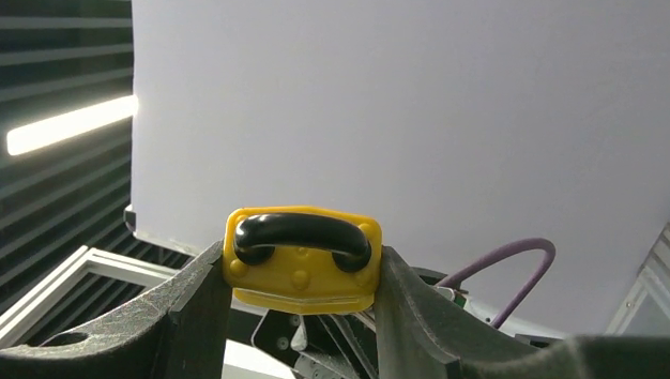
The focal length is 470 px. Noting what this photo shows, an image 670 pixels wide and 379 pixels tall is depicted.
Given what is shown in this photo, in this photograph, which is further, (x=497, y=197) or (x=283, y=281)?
(x=497, y=197)

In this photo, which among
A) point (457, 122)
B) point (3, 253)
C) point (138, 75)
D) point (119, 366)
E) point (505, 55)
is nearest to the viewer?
point (119, 366)

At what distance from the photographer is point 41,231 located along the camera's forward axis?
8.617ft

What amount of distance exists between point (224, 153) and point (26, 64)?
220.3 centimetres

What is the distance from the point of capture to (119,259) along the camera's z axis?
2.759ft

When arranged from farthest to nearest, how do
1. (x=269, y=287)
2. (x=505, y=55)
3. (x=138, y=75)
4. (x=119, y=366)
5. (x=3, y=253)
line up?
(x=3, y=253) > (x=138, y=75) > (x=505, y=55) > (x=269, y=287) > (x=119, y=366)

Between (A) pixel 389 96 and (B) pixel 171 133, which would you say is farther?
(B) pixel 171 133

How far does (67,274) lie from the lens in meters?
0.791

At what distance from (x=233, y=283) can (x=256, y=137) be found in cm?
65.0

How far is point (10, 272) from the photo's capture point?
2.478m

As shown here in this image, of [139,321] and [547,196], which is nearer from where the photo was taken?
[139,321]

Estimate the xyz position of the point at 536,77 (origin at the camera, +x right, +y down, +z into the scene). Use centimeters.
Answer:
(27.3, -15.2, 63.6)

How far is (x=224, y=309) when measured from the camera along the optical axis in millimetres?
128

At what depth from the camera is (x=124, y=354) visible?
0.065 metres

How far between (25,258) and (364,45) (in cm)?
271.4

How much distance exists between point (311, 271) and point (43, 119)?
2775mm

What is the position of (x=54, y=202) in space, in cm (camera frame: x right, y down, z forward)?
(-169.8, 8.1, 274.4)

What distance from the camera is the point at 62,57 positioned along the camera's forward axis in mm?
2559

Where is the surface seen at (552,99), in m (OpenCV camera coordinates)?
(0.299, -0.124, 0.644)

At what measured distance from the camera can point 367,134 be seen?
0.719 m

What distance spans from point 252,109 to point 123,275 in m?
0.393

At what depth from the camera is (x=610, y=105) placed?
633mm

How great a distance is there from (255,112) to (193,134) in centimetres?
12.4
